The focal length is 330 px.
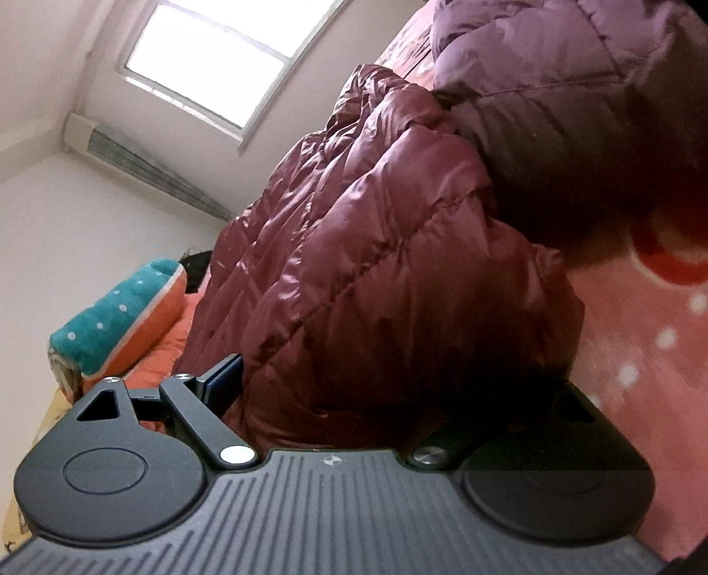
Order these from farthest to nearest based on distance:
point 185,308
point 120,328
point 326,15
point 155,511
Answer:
1. point 326,15
2. point 185,308
3. point 120,328
4. point 155,511

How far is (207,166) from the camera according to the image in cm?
219.4

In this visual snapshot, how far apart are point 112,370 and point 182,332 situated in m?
0.297

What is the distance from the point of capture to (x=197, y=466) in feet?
0.171

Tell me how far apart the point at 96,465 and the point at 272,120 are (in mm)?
2451

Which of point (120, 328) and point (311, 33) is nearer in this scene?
point (120, 328)

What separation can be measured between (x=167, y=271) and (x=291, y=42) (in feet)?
6.181

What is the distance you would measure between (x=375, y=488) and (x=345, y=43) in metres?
2.459

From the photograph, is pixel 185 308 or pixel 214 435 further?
pixel 185 308

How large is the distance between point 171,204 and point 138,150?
0.570 metres

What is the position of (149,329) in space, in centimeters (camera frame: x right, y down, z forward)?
(-61.6, 10.5, 85.5)

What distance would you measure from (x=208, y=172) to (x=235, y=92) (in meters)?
0.649

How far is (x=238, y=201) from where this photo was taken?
2373 mm

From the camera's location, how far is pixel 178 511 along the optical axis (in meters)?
0.040

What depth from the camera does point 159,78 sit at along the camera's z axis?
1793mm

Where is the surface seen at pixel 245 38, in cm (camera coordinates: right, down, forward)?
(-76.5, -182.6, 172.7)

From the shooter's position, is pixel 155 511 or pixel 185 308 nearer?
pixel 155 511

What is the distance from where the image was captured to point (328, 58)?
1.835m

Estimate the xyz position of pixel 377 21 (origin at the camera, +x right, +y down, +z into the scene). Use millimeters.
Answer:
(164, -1871, 1678)

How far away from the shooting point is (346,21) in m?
1.676

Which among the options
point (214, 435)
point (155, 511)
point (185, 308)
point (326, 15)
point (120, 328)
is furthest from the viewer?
point (326, 15)

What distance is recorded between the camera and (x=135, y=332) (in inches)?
31.01

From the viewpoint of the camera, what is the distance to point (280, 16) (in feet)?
5.455
